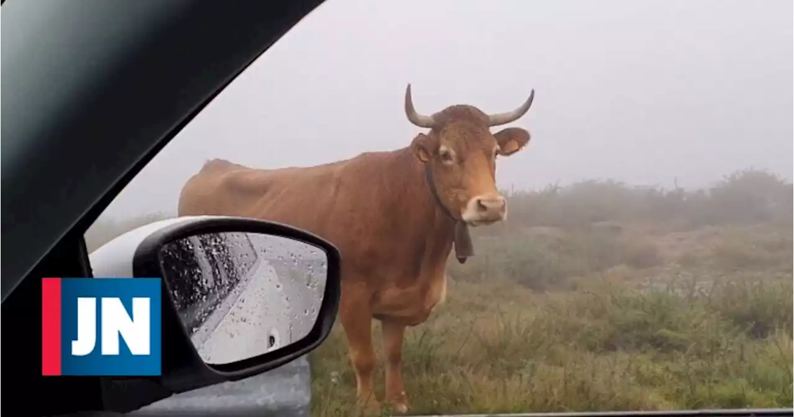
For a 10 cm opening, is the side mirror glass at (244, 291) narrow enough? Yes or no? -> no
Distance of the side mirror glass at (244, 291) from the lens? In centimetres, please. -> 131.7 cm
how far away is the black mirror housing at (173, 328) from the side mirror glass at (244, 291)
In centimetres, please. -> 34.3 cm
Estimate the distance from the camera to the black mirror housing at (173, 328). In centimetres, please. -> 97.4 cm
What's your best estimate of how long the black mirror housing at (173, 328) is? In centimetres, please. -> 21.6 cm
